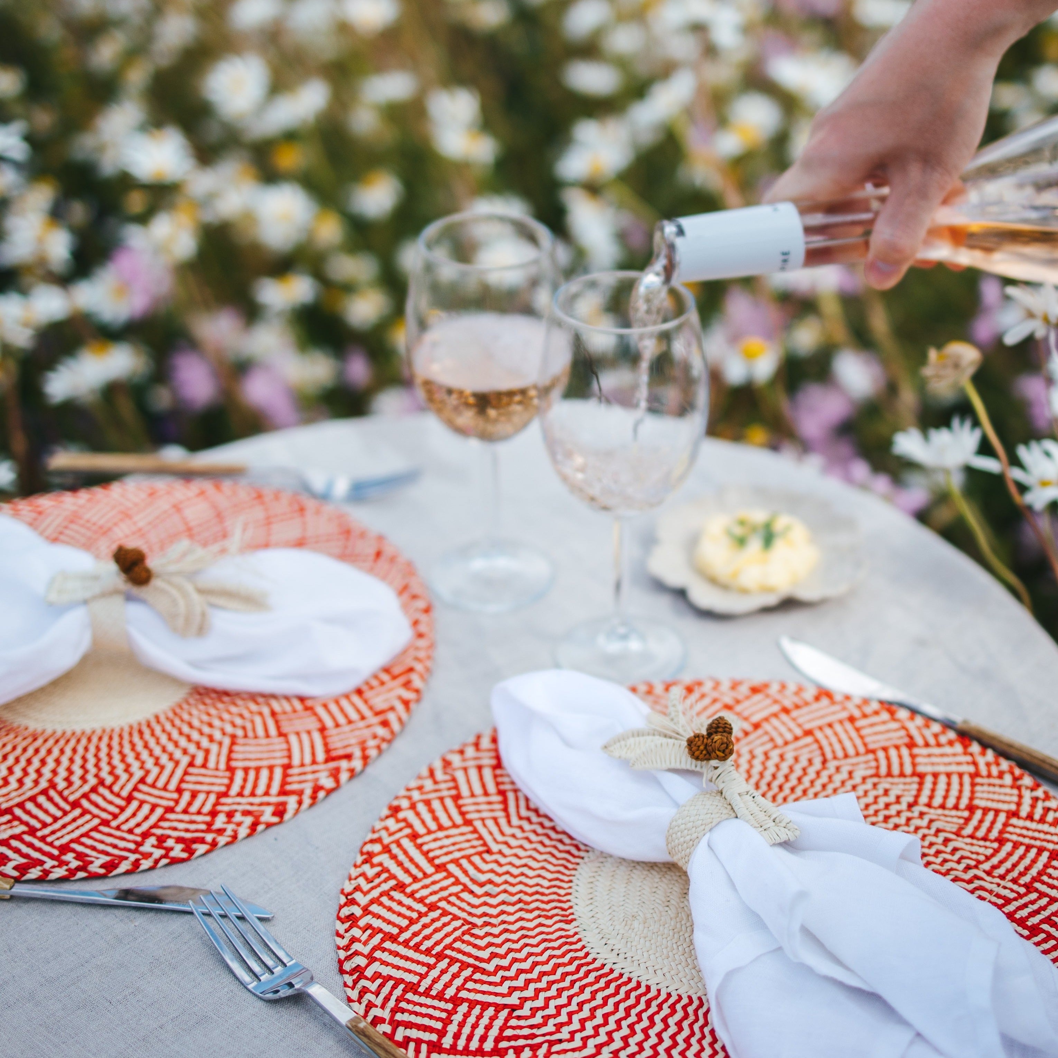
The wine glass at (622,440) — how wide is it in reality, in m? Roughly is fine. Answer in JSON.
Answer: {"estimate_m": 0.07}
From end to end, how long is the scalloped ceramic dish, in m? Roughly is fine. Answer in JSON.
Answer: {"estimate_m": 0.12}
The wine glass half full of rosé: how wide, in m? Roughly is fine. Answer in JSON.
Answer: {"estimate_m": 0.08}
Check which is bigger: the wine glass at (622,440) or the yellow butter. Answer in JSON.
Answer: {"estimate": "wine glass"}
